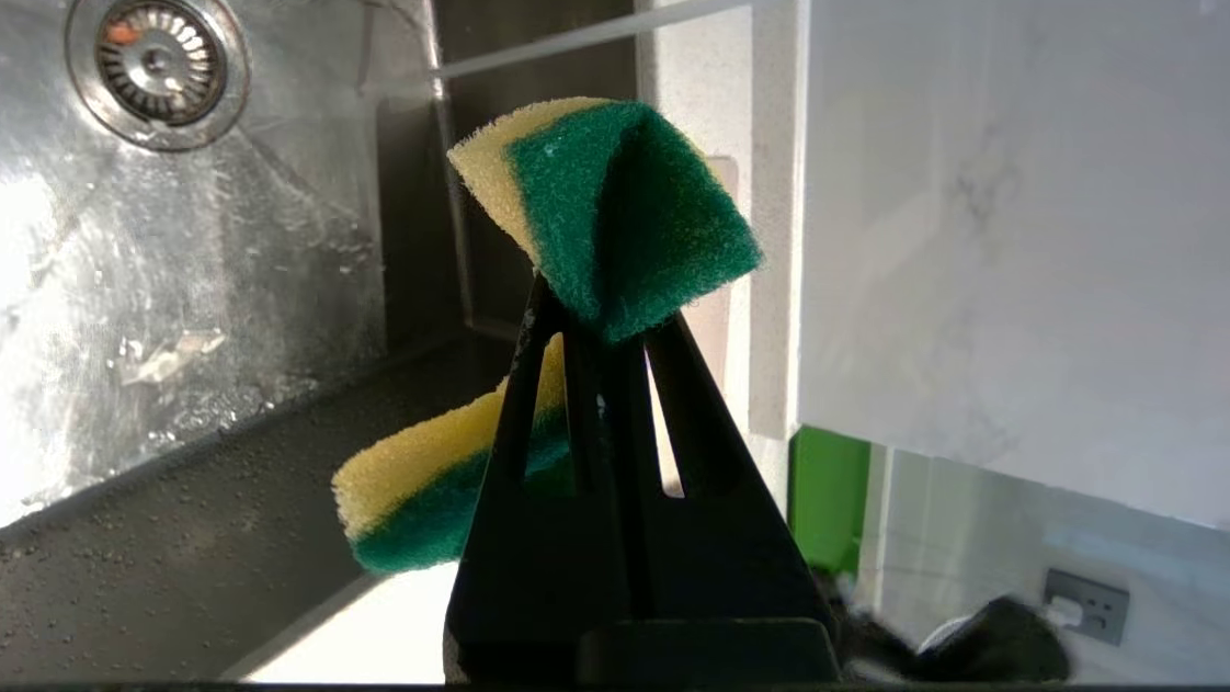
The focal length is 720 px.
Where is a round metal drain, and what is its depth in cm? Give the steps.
Pixel: (155, 52)
Opposite edges: (67, 58), (245, 58)
Apparent size = 245 - 67 = 178 px
Physical size ≈ 11.2 cm
Distance = focal length × physical size / apparent size = 720 × 11.2 / 178 = 45.3 cm
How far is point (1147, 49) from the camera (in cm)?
48.5
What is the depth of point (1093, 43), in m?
0.50
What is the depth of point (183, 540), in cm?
42.7
